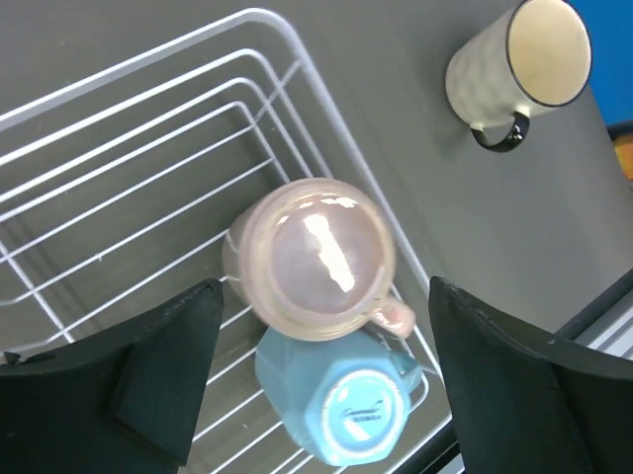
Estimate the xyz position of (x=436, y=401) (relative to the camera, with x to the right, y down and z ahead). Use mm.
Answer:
(112, 160, 374)

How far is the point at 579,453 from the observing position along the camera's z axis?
0.206ft

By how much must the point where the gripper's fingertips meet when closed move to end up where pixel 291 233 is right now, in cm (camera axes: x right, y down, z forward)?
(-1.6, -2.1, 4.1)

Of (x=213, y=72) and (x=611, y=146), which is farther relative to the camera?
(x=611, y=146)

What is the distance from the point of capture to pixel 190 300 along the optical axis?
4.69 inches

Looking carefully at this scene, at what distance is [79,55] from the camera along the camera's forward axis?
279 mm

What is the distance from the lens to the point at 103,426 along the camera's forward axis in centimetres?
7.2

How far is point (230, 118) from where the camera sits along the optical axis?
1.022ft

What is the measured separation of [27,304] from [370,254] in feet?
0.810

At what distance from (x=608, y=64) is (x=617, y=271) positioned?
232mm

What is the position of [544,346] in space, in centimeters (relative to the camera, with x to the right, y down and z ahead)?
(4.8, 2.3, 8.2)

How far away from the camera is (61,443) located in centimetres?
6.3

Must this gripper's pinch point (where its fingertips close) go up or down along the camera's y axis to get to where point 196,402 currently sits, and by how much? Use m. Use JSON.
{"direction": "down", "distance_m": 0.033}

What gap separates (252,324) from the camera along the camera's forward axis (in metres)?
0.319

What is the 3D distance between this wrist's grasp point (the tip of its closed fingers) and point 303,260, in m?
0.045

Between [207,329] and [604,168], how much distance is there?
0.489 m

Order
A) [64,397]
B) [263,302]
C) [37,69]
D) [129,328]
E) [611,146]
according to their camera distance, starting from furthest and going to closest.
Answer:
[611,146] > [37,69] > [263,302] > [129,328] > [64,397]

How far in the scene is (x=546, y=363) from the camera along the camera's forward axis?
0.070 metres

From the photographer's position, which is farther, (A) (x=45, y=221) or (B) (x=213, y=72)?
(B) (x=213, y=72)

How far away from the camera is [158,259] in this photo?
29.7 cm

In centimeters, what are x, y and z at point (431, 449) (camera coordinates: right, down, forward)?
(10.8, 20.8, 37.5)

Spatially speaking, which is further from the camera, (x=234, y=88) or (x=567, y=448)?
(x=234, y=88)

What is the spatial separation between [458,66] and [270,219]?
0.264 metres

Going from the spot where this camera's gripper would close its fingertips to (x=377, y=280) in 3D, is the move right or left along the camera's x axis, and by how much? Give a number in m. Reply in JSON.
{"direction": "right", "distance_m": 0.028}

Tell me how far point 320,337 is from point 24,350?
0.224 meters

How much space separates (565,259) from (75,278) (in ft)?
1.544

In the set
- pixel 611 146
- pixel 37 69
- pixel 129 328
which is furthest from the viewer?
pixel 611 146
